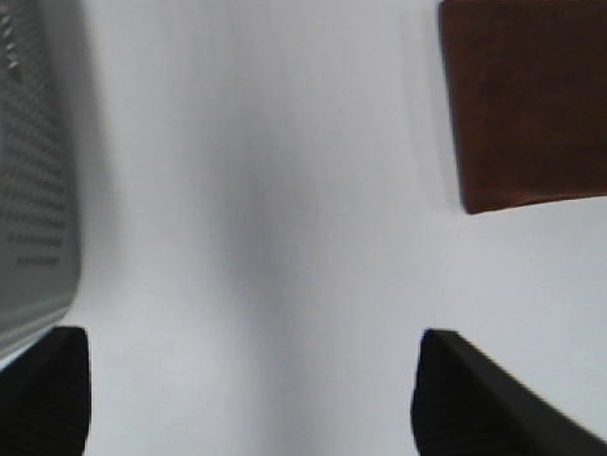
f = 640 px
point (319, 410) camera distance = 41.3cm
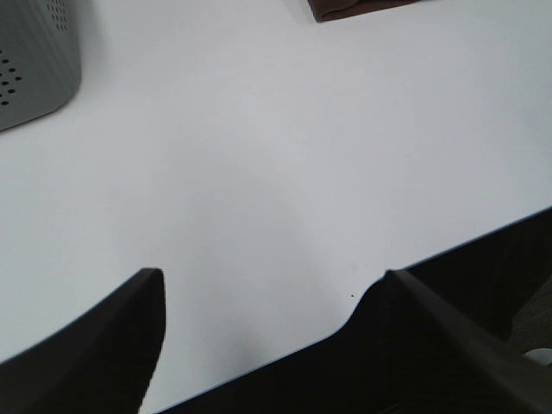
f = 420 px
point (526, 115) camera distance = 41.8cm
